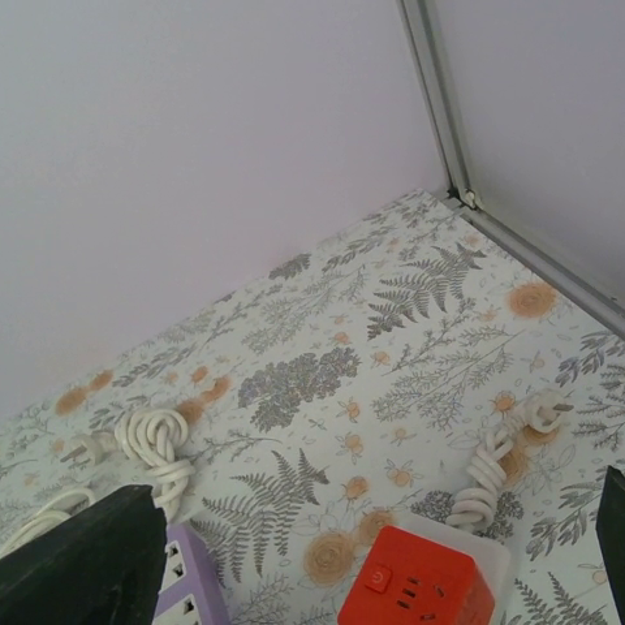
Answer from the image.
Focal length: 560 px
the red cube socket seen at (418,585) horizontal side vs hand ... right
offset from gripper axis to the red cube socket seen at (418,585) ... right by 1 cm; down by 18 cm
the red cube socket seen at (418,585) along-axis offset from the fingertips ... 13 cm
